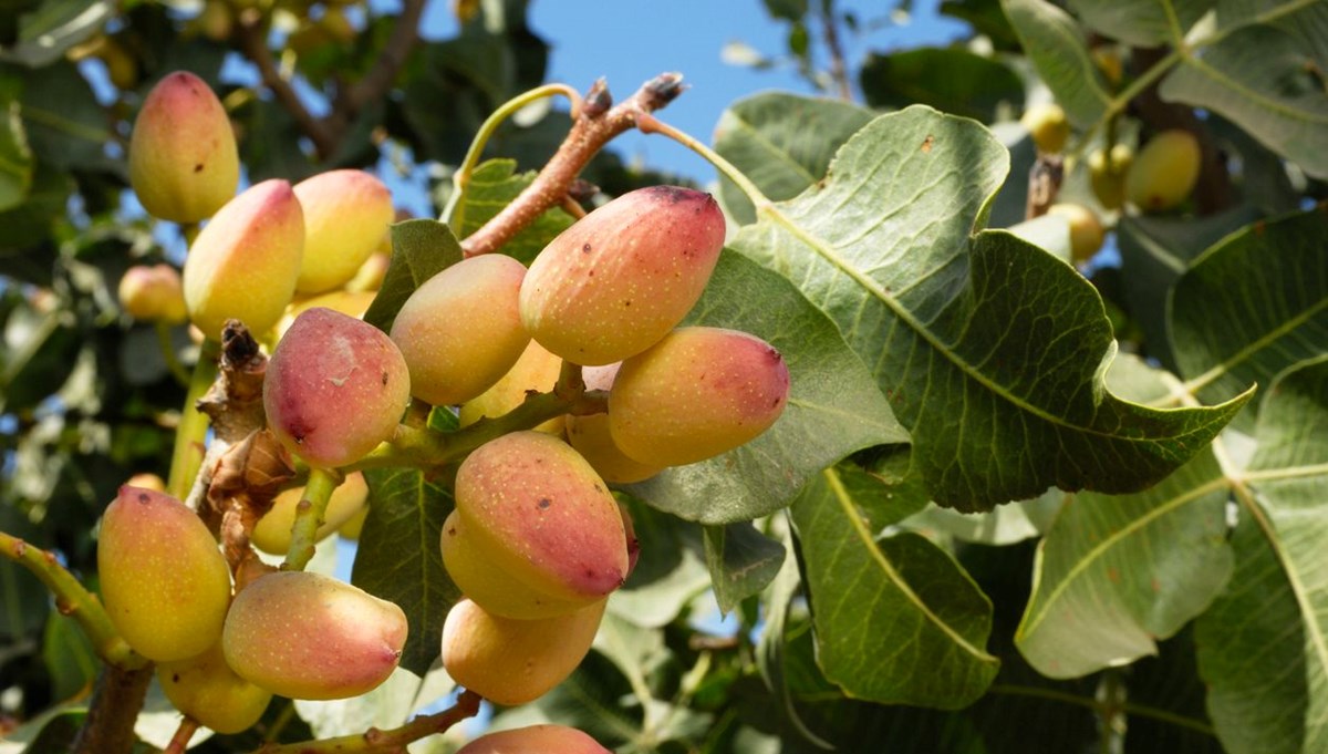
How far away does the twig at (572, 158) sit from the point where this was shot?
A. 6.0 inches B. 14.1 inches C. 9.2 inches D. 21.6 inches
C
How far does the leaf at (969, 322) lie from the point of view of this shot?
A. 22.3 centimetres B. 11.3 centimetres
A
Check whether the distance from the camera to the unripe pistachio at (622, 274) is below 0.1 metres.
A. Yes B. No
B
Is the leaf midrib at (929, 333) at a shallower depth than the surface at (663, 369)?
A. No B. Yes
A
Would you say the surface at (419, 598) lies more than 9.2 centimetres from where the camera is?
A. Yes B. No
A
